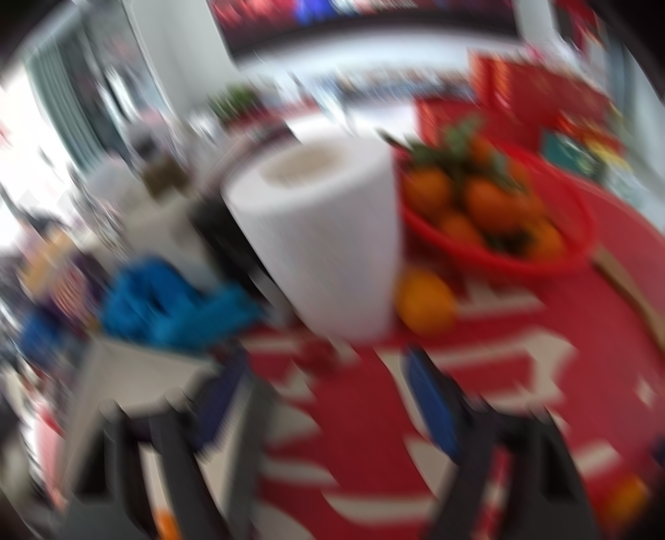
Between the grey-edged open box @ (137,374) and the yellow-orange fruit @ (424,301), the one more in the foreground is the yellow-orange fruit.
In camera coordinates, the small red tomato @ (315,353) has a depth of 5.4 in.
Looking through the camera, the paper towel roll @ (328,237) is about 3.8 in away.
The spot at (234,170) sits 6.1 in from the camera.
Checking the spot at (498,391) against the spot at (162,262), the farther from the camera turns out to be the spot at (162,262).
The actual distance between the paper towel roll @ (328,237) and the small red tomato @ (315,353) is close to 2.7 in.
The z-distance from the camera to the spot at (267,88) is 49.9 in.
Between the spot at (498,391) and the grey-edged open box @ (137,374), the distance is 10.6 in.
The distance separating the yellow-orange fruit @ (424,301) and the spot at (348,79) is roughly 54.6 in.
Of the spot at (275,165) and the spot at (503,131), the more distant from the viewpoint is the spot at (503,131).
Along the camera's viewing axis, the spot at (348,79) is 39.7 in out.
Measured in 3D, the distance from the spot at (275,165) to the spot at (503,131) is 53.1 in.
